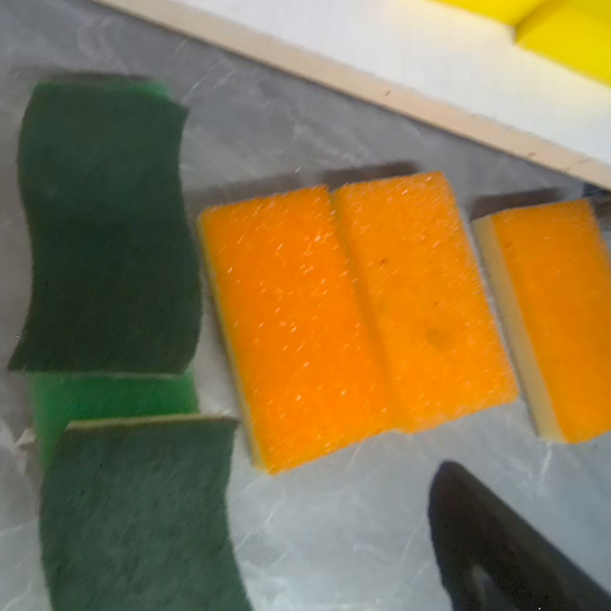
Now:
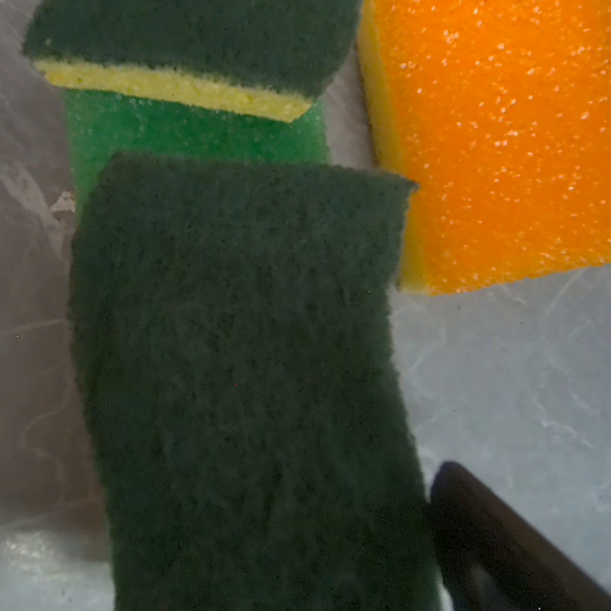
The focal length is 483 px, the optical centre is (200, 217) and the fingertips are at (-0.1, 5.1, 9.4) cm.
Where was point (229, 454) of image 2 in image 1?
out of view
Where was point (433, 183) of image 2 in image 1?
[260, 403]
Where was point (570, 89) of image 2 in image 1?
[336, 332]
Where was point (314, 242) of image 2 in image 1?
[181, 470]
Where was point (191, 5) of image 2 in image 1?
[106, 339]
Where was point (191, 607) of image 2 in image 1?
out of view
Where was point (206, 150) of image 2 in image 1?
[120, 402]
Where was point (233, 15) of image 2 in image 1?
[130, 339]
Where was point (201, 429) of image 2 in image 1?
[121, 600]
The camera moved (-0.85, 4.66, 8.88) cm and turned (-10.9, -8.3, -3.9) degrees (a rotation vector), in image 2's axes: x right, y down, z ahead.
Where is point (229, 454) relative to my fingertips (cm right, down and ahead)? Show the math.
In image 1: out of view, so can't triangulate
Depth ≈ 9.0 cm
Right of the camera ≈ 0.6 cm
Down from the camera ≈ 4.2 cm
From the fingertips = (right, down, depth) − fingertips = (0.6, 4.2, 9.0) − (-0.1, 5.1, 9.4) = (0.7, -0.9, -0.4) cm
Would the fingertips close on that exact spot? maybe
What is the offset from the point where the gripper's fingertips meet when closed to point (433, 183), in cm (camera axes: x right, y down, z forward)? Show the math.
In image 1: (260, 403)
Lens distortion: small, but non-square pixels can throw off triangulation
Depth ≈ 12.9 cm
Right of the camera = (x − centre x) × depth / focal length = (433 − 200) × 12.9 / 483 = 6.2 cm
Down from the camera = (y − centre y) × depth / focal length = (183 − 217) × 12.9 / 483 = -0.9 cm
From the fingertips = (right, down, depth) − fingertips = (6.2, -0.9, 12.9) − (-0.1, 5.1, 9.4) = (6.3, -6.0, 3.5) cm
Would the fingertips close on that exact spot? no
